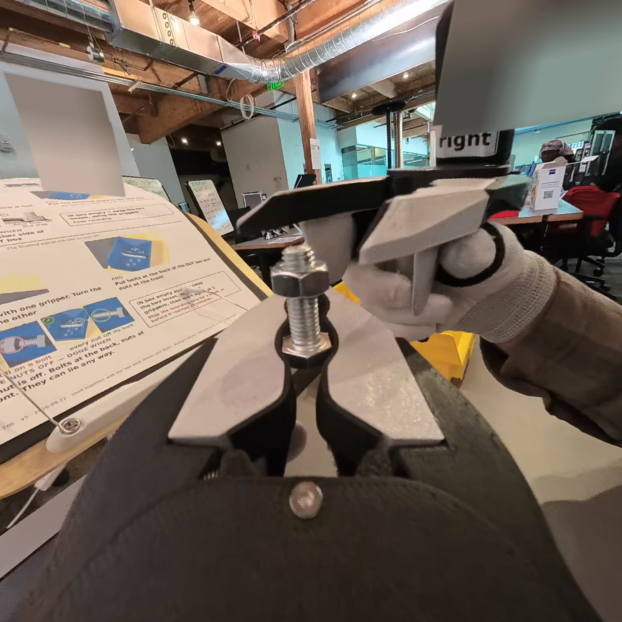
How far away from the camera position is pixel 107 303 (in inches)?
10.71

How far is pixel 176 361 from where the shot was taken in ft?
0.83

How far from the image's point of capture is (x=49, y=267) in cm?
26.4

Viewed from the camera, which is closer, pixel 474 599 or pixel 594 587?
pixel 474 599

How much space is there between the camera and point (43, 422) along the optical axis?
195 mm

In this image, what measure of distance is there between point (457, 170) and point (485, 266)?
0.06 metres

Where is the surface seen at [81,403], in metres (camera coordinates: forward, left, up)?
(0.212, 0.184, -0.074)

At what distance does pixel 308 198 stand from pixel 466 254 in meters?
0.09

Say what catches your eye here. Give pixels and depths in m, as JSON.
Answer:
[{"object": "bolt", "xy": [304, 315], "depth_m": 0.085}]

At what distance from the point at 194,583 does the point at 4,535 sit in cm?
48.4

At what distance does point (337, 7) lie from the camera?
3394mm

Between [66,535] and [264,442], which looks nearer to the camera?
[66,535]

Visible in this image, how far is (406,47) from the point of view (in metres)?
3.47

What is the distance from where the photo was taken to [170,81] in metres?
4.29

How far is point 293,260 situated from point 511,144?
0.605ft

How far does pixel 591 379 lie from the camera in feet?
0.70

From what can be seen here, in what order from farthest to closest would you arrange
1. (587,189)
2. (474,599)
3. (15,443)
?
(587,189) → (15,443) → (474,599)

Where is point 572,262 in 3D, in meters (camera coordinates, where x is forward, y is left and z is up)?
(2.533, -2.434, 0.445)
